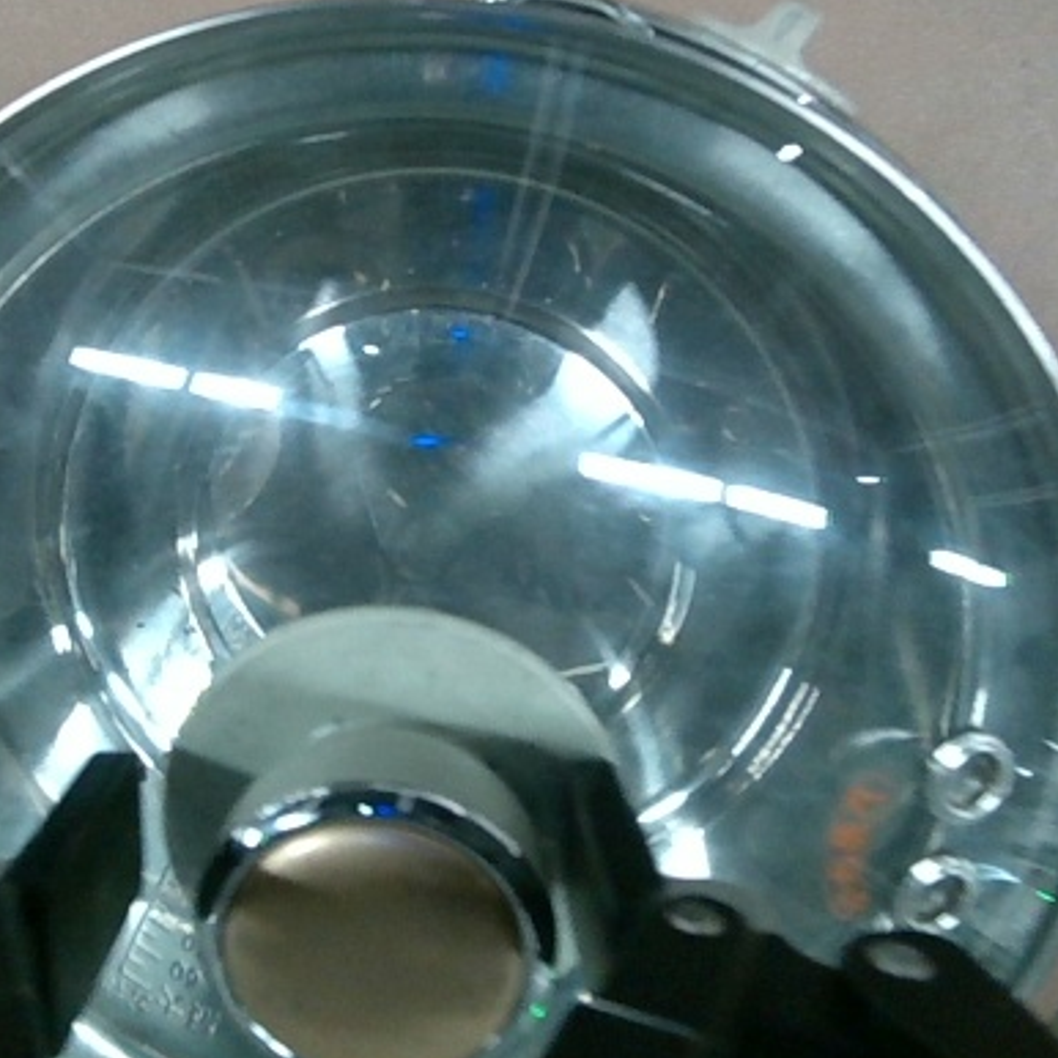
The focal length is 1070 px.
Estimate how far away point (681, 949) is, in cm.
10.7
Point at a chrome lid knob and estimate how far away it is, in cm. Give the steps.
Location: (368, 938)
Edges: (260, 856), (491, 1041)
Span in pixels = √((491 - 260)² + (1041 - 856)²) = 296 px
Real span ≈ 3.8 cm
Distance from the camera = focal length · real span / span in pixels = 1070 · 3.8 / 296 = 13.7 cm
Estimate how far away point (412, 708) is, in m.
0.145
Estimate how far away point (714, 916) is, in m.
0.113
